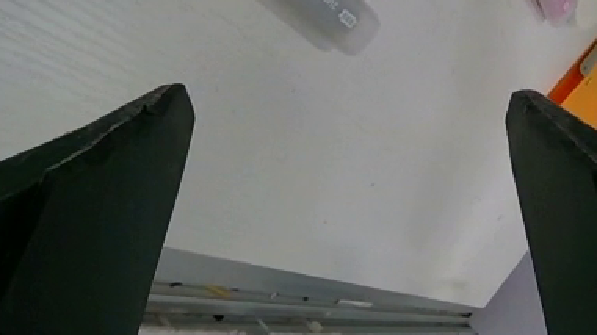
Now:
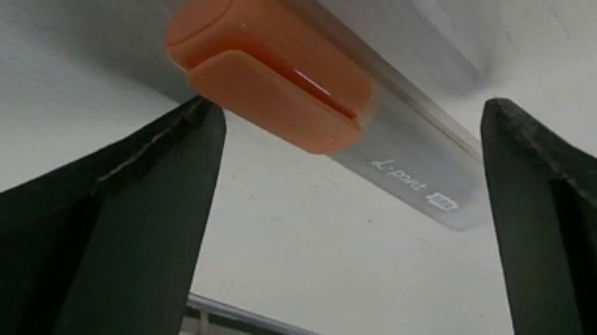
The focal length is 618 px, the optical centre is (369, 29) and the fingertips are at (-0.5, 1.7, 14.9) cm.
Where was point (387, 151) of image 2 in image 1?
out of view
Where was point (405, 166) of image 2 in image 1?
out of view
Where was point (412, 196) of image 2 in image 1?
[327, 17]
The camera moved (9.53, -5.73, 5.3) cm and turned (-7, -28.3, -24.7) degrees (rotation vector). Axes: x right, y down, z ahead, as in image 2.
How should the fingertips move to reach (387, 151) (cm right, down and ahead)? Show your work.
In image 1: out of view, so can't triangulate
Depth ≈ 14.7 cm
Right of the camera = (x - centre x) * depth / focal length = (387 - 369) * 14.7 / 618 = 0.4 cm
Down from the camera = (y - centre y) * depth / focal length = (151 - 29) * 14.7 / 618 = 2.9 cm
Offset = (right, down, depth) - fingertips = (0.4, 2.9, 14.7) - (-0.5, 1.7, 14.9) = (0.9, 1.2, -0.2) cm
Between the fingers? yes
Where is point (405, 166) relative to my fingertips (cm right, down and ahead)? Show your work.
In image 1: out of view, so can't triangulate
Depth ≈ 15.3 cm
Right of the camera = (x - centre x) * depth / focal length = (405 - 369) * 15.3 / 618 = 0.9 cm
Down from the camera = (y - centre y) * depth / focal length = (166 - 29) * 15.3 / 618 = 3.4 cm
Offset = (right, down, depth) - fingertips = (0.9, 3.4, 15.3) - (-0.5, 1.7, 14.9) = (1.4, 1.7, 0.4) cm
Between the fingers? maybe
